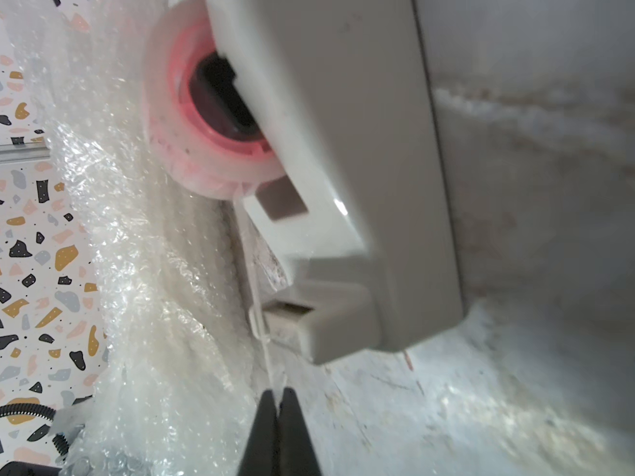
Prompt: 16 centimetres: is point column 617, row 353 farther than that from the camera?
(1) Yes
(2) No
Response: (2) No

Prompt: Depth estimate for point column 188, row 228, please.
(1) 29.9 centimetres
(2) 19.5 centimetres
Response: (2) 19.5 centimetres

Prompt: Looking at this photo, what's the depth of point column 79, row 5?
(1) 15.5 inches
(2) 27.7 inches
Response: (1) 15.5 inches

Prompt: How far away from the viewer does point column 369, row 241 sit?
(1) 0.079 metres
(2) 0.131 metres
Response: (1) 0.079 metres

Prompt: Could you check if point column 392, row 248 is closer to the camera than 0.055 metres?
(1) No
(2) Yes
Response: (1) No

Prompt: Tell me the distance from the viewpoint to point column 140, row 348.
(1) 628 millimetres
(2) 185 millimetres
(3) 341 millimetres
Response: (2) 185 millimetres

